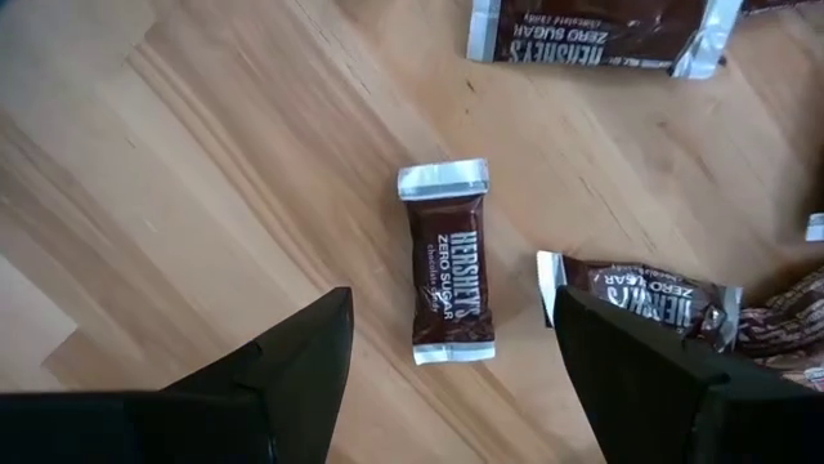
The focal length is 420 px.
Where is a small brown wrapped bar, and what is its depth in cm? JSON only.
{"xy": [449, 279], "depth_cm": 15.7}
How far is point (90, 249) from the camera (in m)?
0.176
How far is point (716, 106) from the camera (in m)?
0.139
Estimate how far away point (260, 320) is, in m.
0.178
